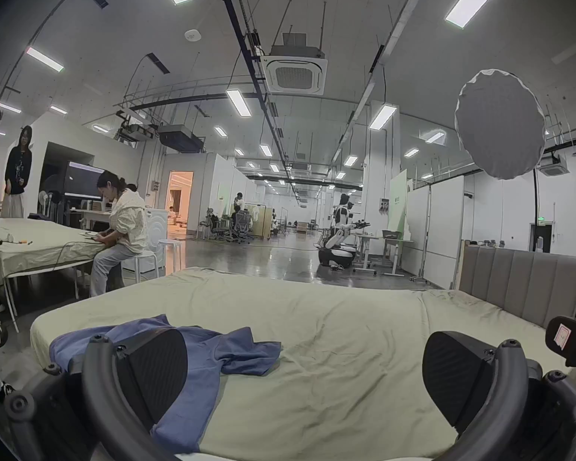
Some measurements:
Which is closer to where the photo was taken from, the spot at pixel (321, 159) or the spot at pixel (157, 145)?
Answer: The spot at pixel (157, 145)
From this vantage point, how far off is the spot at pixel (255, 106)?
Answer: 710cm
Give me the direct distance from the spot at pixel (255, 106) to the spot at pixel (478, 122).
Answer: 769cm
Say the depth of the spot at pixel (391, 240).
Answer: 384cm
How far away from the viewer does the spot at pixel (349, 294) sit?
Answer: 112cm
